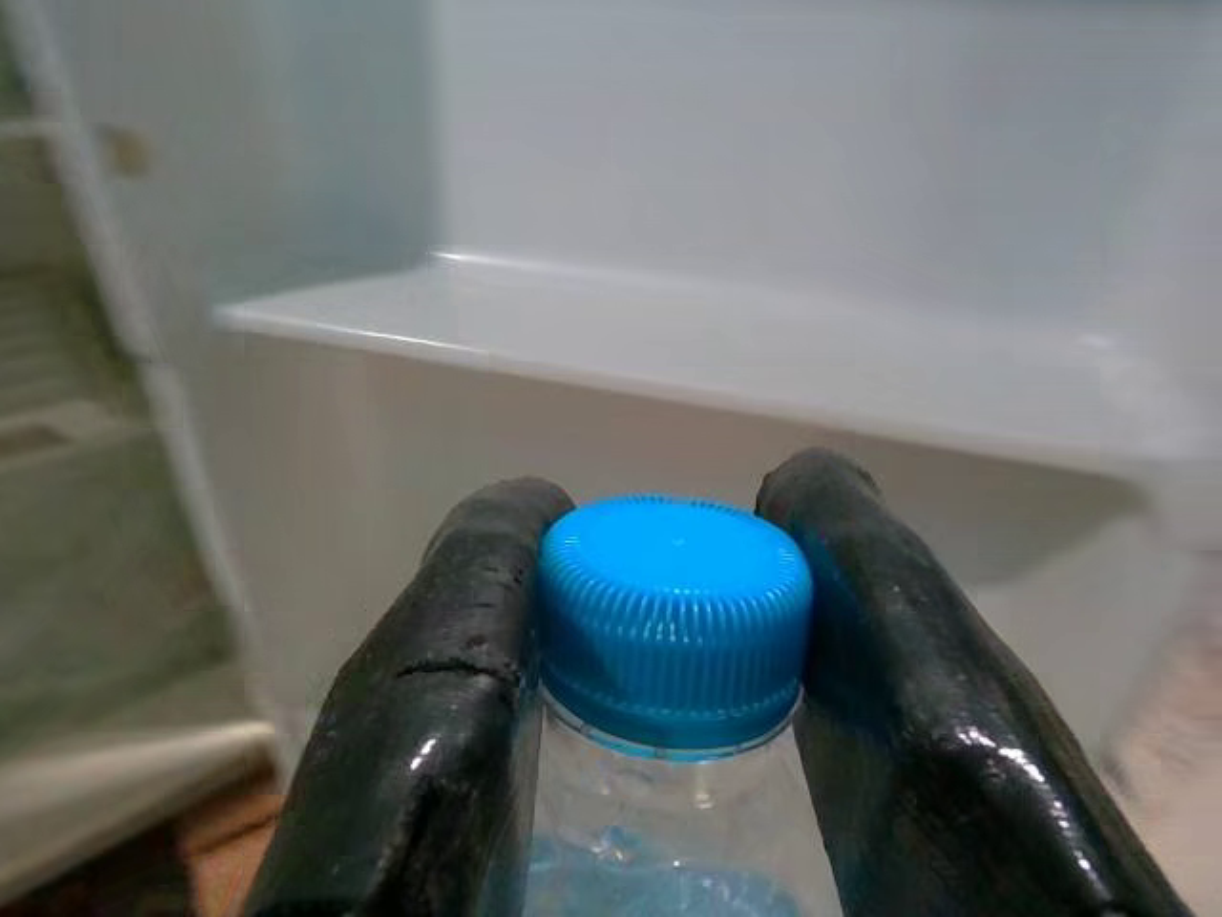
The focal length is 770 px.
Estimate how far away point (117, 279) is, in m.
0.256
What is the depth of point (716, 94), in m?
0.244
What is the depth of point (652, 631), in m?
0.070
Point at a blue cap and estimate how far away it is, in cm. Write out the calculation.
Position in the image: (676, 600)
Opposite edges: (543, 621), (808, 621)
Span in pixels = 808 − 543 = 265 px
Real span ≈ 2.6 cm
Depth = focal length × real span / span in pixels = 770 × 2.6 / 265 = 7.6 cm
